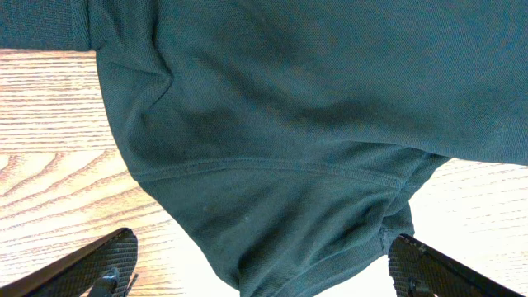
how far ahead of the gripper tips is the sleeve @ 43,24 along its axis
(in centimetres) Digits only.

8.9

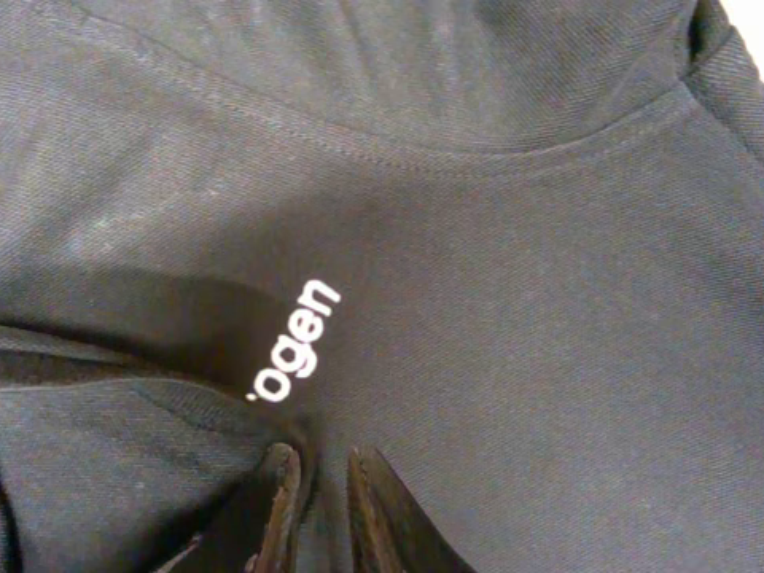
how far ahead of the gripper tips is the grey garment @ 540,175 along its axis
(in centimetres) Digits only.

6.8

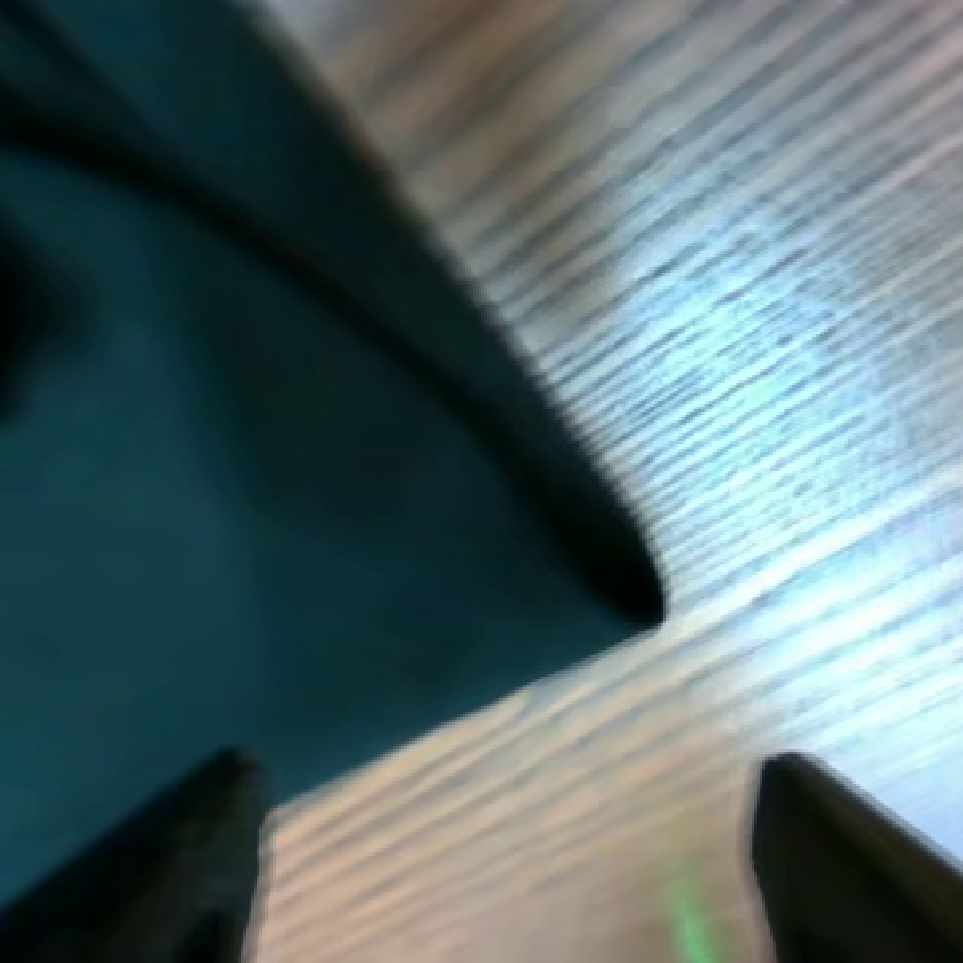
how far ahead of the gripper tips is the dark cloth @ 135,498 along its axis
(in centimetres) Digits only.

4.2

